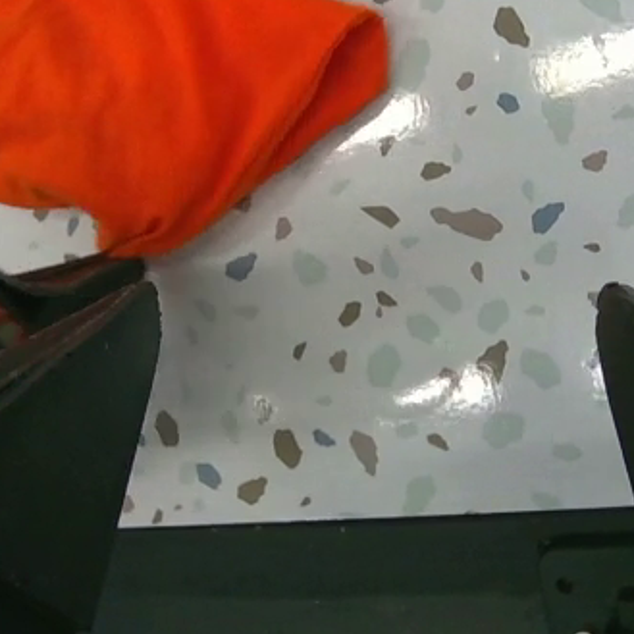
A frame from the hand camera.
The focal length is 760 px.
fingertip-to-orange t-shirt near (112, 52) lateral offset	Left 120 mm.
axial distance tip to the orange t-shirt	189 mm.
